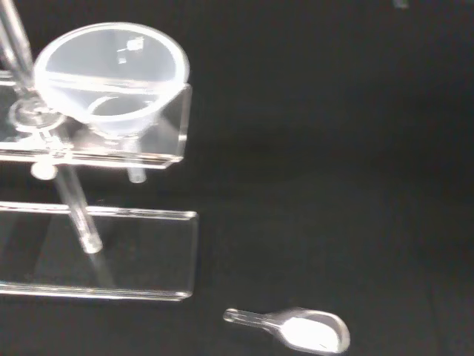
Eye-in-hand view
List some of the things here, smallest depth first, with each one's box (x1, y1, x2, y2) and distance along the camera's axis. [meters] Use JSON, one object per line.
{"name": "clear acrylic stand", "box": [0, 0, 198, 301], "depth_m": 0.299}
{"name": "clear scoop", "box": [223, 308, 350, 355], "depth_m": 0.403}

